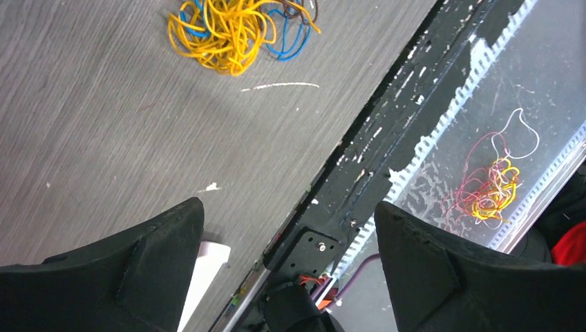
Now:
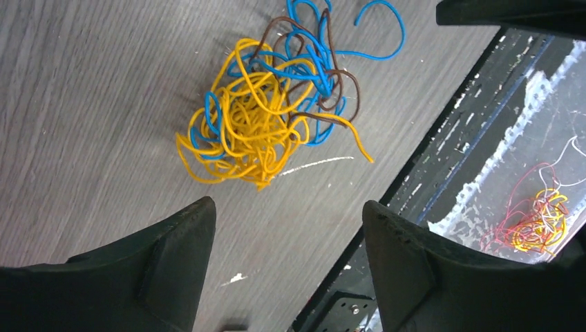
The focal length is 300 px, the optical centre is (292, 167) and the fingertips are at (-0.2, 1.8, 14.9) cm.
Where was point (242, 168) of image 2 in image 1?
[219, 45]
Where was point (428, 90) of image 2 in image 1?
[383, 35]
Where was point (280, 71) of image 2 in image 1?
out of view
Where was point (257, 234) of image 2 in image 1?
[232, 144]
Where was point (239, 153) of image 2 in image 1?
[218, 33]
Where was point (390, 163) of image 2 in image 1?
[352, 99]
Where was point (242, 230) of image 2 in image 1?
[219, 137]
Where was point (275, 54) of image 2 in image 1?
out of view
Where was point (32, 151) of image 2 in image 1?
[51, 18]
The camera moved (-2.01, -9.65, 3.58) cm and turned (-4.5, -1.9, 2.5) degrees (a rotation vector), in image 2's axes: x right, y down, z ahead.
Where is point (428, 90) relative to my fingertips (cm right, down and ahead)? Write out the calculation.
Same point in image 1: (383, 35)
Lens distortion: small
Without the rotation = (383, 35) rotated by (4.5, 1.9, -2.5) degrees = (391, 0)
Shift in y = 0 - 90 = -90 px
Pixels from centre = 0 - 167 = -167 px
Depth = (focal length · move down - pixels from centre · move ahead) / shift = (300 · (-9.65) - (-167) · 3.58) / (-90) = (-2895 - (-597.86)) / (-90) = -2297.14 / (-90) = 25.5 cm
Right of the camera ≈ 11.7 cm
Down from the camera ≈ -6.7 cm
Offset = (right, down, depth) - fingertips = (11.7, -6.7, 25.5) - (-0.2, 1.8, 14.9) = (11.9, -8.5, 10.6) cm
Between the fingers? no
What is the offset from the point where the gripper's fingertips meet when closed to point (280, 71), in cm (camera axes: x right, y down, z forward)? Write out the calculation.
Same point in image 1: out of view, so can't triangulate
Depth ≈ 17.6 cm
Right of the camera = (x - centre x) · depth / focal length = (280 - 292) · 17.6 / 300 = -0.7 cm
Down from the camera = (y - centre y) · depth / focal length = (71 - 167) · 17.6 / 300 = -5.6 cm
Offset = (right, down, depth) - fingertips = (-0.7, -5.6, 17.6) - (-0.2, 1.8, 14.9) = (-0.5, -7.4, 2.7) cm
Between the fingers? no
